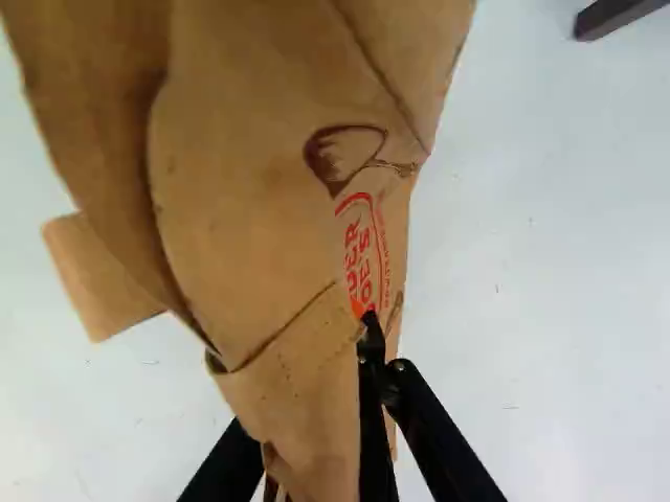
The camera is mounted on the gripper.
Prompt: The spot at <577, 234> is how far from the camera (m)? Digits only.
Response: 0.402

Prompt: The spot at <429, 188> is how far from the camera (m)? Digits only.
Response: 0.363

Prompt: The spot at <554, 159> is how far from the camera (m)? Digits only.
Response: 0.369

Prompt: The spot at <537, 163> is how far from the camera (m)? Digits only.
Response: 0.369

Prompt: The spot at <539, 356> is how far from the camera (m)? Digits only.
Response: 0.454

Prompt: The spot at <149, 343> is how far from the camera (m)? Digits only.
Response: 0.382

